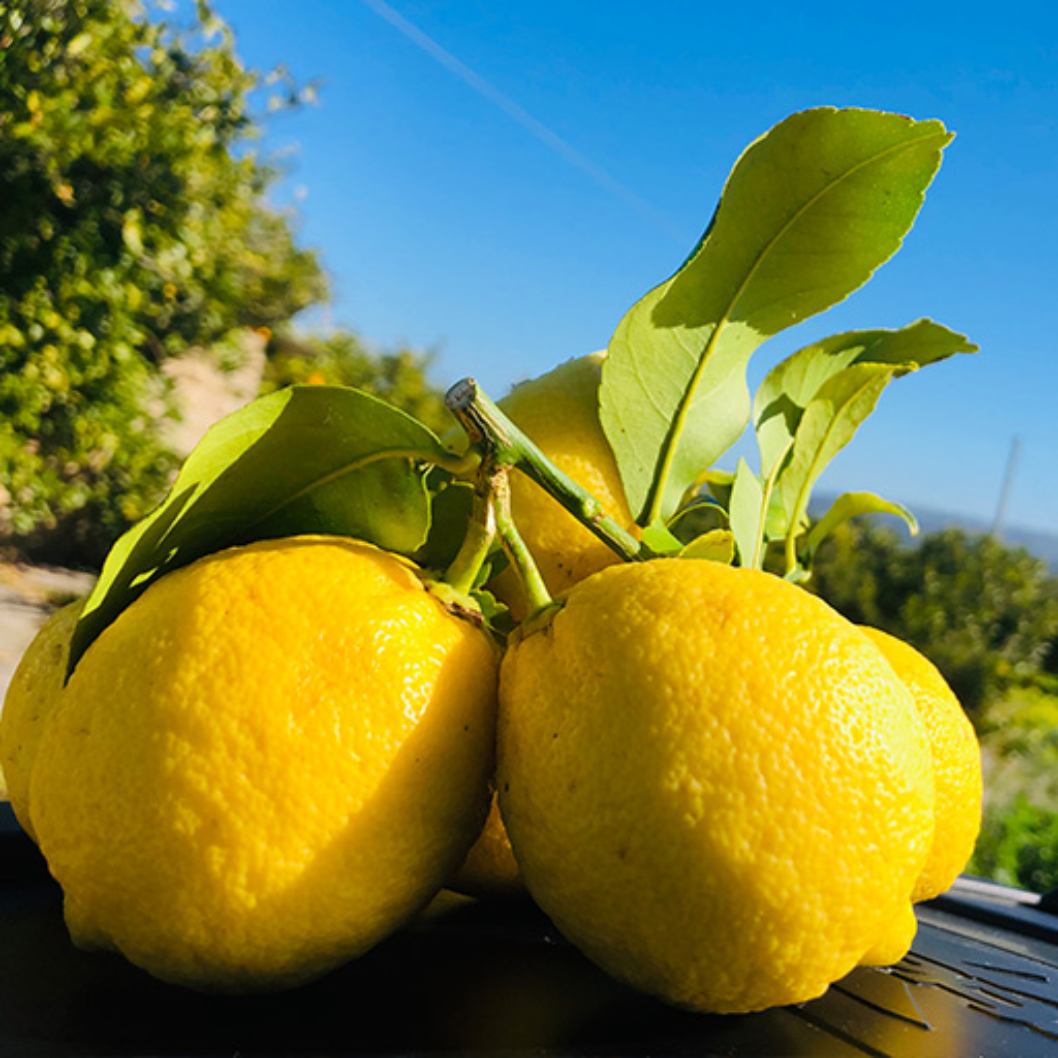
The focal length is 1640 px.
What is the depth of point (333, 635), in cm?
24.2
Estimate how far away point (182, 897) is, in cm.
23.1
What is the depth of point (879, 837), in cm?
23.5
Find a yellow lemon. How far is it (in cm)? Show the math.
Location: (550, 538)
Edge pixels: (488, 893), (583, 356)
Apparent span = sqrt((583 - 488)^2 + (893 - 356)^2) = 545 px
Actual span: about 9.6 cm
Distance = focal length * actual span / apparent span = 1640 * 9.6 / 545 = 28.9 cm
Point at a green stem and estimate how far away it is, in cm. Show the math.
Location: (534, 465)
Edge pixels: (449, 391), (641, 558)
Apparent span = sqrt((641 - 449)^2 + (558 - 391)^2) = 254 px
Actual span: about 4.1 cm
Distance = focal length * actual span / apparent span = 1640 * 4.1 / 254 = 26.5 cm
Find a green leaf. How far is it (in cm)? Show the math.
Location: (757, 286)
Edge pixels: (620, 472), (889, 116)
Apparent span = sqrt((889 - 620)^2 + (472 - 116)^2) = 446 px
Actual span: about 7.8 cm
Distance = focal length * actual span / apparent span = 1640 * 7.8 / 446 = 28.7 cm
